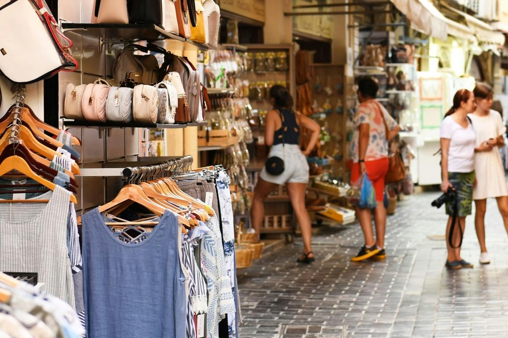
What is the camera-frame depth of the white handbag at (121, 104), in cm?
478.5
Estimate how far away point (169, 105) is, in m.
5.059
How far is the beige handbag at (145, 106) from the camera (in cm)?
484.0
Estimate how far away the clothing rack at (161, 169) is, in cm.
503.9
